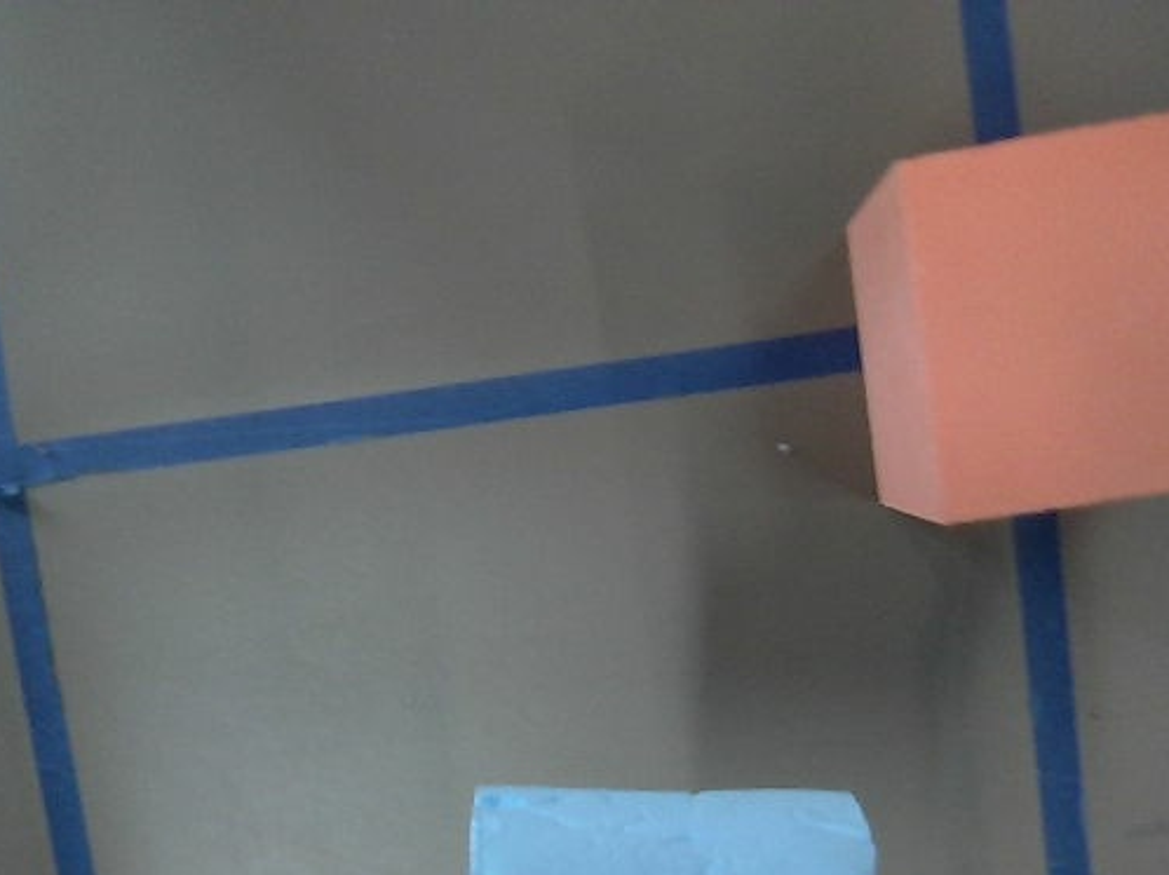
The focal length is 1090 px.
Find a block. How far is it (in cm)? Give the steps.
Location: (1069, 292)
Edges: (1044, 134), (1098, 501)
Apparent size = √((1098 - 1044)² + (501 - 134)²) = 371 px
Physical size ≈ 6.2 cm
Distance = focal length × physical size / apparent size = 1090 × 6.2 / 371 = 18.2 cm
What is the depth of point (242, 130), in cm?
25.2
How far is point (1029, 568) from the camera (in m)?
0.247
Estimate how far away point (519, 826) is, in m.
0.154
